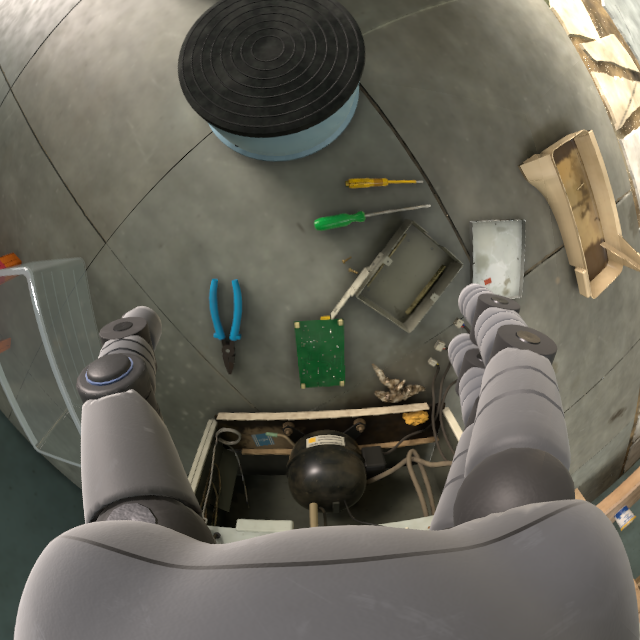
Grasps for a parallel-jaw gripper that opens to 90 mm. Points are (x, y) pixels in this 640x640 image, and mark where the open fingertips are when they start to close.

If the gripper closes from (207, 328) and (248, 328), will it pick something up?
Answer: Yes

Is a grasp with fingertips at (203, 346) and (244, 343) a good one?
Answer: No

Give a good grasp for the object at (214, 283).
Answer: [[209, 326], [246, 330]]

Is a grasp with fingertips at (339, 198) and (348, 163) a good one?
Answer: No

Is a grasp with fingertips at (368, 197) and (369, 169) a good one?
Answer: Yes

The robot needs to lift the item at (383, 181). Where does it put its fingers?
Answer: [[385, 172], [385, 193]]

